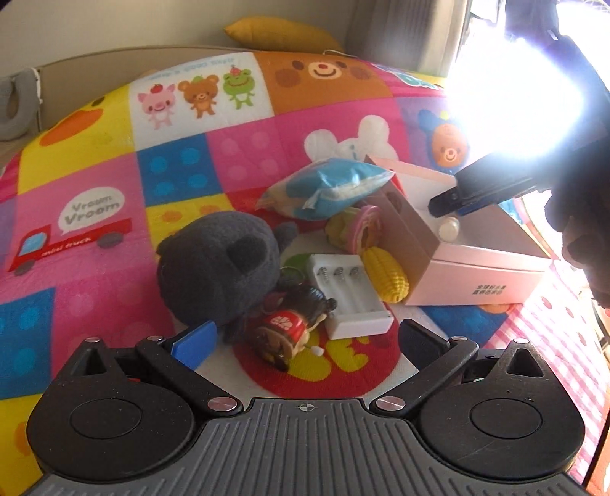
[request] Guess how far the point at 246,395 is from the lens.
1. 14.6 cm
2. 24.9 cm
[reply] 1
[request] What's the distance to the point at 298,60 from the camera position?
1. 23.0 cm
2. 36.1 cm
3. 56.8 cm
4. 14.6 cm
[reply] 2
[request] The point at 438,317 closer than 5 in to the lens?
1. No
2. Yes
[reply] 1
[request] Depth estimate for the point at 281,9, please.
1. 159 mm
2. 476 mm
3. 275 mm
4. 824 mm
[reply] 4
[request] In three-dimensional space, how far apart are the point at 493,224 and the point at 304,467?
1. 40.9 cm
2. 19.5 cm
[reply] 1
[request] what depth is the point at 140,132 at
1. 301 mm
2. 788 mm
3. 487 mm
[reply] 1
